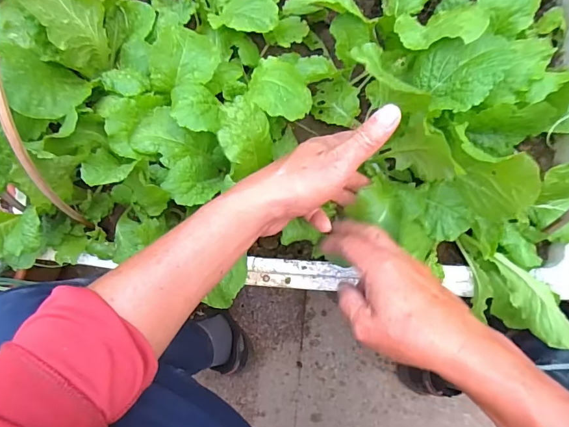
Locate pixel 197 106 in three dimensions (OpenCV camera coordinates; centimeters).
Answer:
(-9.1, -10.6, 40.9)

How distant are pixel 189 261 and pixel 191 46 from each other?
0.857 feet

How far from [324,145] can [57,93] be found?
264 millimetres

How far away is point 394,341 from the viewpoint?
31.9cm

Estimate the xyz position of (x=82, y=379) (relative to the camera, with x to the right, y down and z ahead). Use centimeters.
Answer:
(-12.4, 10.2, 22.2)

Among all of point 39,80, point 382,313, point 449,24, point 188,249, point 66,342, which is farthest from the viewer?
point 449,24

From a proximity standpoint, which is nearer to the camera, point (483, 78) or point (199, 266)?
point (199, 266)

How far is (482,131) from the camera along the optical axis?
0.458 metres

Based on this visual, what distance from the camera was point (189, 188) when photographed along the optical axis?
0.398m

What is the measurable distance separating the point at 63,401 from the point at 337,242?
27.2 centimetres

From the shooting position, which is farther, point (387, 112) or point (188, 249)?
point (387, 112)

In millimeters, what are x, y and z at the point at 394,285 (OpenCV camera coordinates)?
(84, 59, 334)

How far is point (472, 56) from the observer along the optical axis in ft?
1.369

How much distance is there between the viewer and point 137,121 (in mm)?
397

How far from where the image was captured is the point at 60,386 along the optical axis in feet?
0.697

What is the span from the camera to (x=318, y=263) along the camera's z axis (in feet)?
1.536

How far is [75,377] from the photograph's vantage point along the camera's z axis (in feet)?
0.719

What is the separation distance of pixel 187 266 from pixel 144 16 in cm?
34.0

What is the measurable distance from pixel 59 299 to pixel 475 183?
0.380 m

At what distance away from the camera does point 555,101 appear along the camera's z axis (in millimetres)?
406

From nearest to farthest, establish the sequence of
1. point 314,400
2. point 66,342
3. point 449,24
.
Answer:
point 66,342
point 449,24
point 314,400

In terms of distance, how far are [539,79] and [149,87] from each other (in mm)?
356
